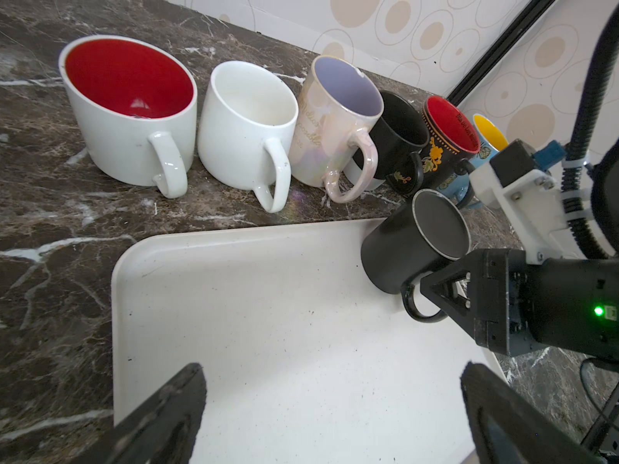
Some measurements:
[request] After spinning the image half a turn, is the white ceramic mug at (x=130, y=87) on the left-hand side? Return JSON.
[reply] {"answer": "no"}
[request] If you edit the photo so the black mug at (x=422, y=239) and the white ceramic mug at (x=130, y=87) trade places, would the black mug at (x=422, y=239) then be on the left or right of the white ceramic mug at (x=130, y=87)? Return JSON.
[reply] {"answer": "left"}
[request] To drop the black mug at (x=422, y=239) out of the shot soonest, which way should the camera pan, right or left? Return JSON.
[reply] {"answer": "left"}
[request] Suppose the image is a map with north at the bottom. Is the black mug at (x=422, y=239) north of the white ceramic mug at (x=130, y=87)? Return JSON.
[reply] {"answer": "yes"}
